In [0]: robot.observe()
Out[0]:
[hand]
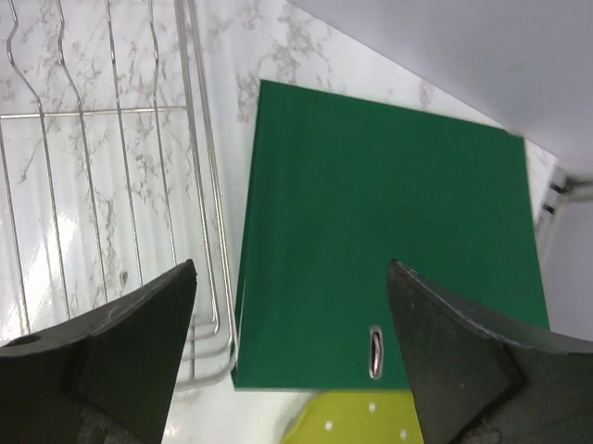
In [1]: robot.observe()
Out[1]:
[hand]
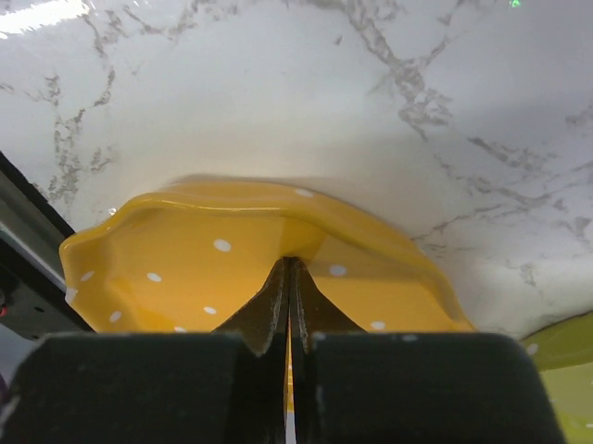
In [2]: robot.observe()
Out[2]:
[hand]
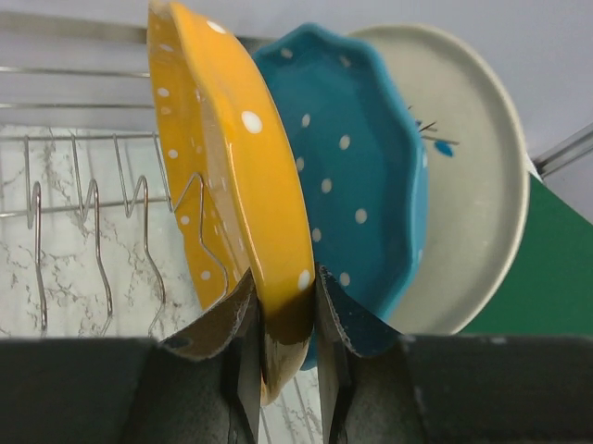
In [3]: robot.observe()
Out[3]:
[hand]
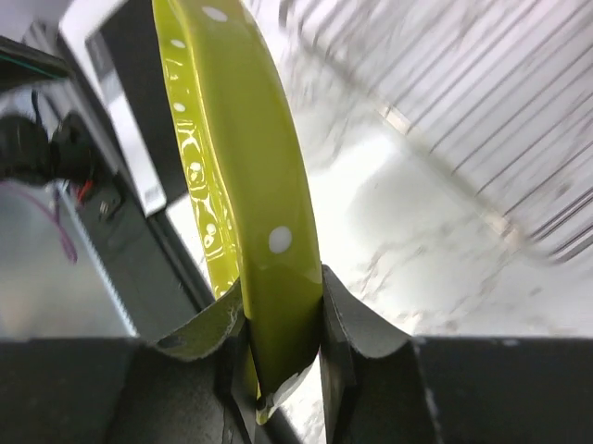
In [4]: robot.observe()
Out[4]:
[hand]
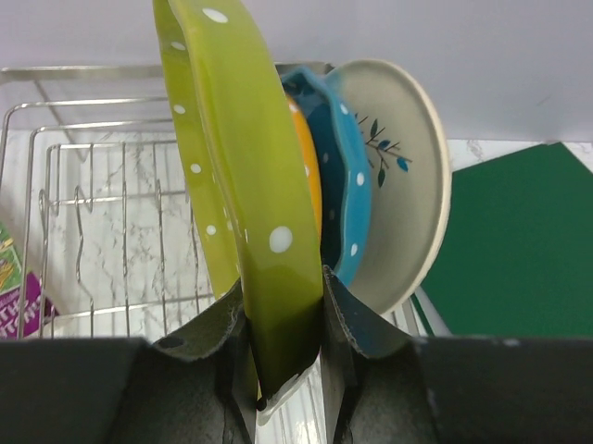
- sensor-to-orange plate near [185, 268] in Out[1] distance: 0.17 meters
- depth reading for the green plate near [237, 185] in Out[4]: 0.09 meters
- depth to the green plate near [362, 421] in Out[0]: 0.37 meters
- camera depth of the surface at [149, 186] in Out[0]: 0.34 meters
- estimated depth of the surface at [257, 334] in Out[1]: 0.08 meters
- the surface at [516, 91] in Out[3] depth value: 0.34 meters
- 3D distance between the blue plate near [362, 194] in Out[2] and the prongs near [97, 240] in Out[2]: 0.21 meters
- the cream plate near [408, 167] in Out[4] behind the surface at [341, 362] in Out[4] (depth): 0.17 meters
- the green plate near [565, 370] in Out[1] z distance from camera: 0.15 meters
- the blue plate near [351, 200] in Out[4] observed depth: 0.21 meters
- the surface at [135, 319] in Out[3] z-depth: 0.54 meters
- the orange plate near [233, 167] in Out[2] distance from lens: 0.11 meters
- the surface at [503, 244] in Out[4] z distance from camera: 0.40 meters
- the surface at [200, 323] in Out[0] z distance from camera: 0.35 meters
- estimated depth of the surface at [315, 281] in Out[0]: 0.31 meters
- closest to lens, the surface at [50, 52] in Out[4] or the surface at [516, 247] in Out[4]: the surface at [50, 52] in Out[4]
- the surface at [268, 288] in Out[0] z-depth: 0.30 meters
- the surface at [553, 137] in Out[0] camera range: 0.41 meters
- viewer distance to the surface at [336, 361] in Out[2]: 0.08 meters
